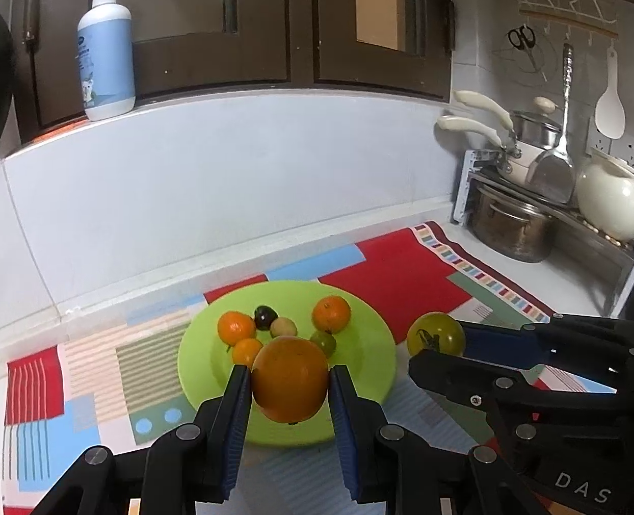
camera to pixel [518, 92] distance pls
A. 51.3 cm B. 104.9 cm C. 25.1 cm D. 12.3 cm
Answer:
A
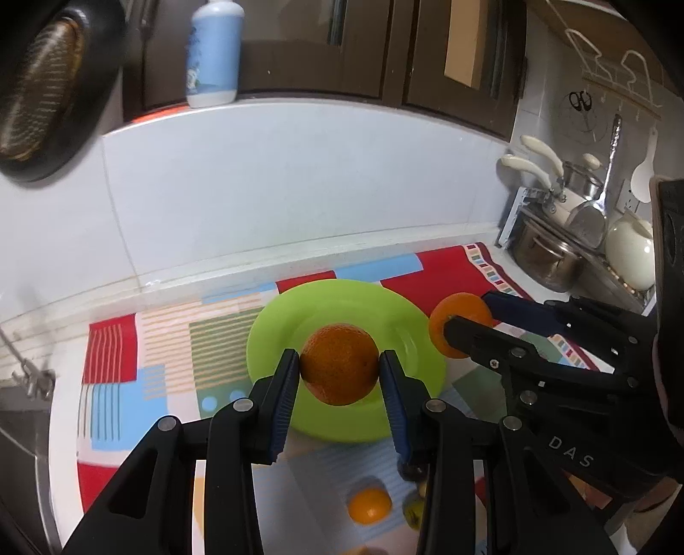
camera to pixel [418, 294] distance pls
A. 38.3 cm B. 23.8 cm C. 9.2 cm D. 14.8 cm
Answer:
A
